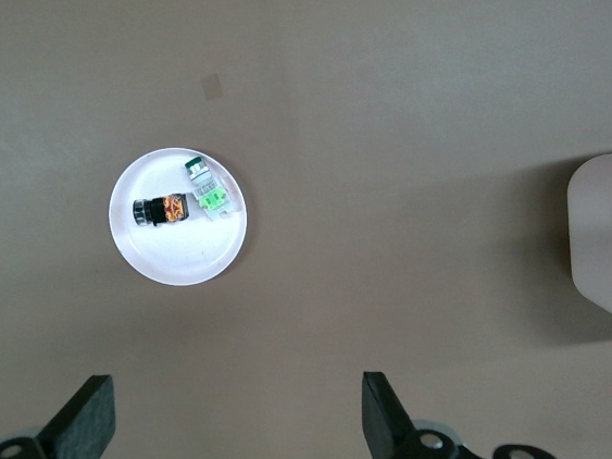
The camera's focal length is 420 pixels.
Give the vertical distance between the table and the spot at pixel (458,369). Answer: ~0.0 cm
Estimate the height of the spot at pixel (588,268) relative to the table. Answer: ~2.9 cm
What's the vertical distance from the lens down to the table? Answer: ~56.6 cm
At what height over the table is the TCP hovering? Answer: ~41.4 cm
